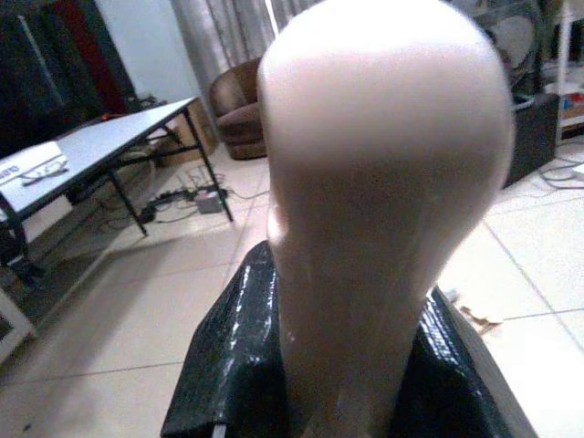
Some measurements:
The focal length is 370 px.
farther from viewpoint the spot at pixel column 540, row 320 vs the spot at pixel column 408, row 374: The spot at pixel column 540, row 320
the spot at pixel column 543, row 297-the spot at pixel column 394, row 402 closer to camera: The spot at pixel column 394, row 402
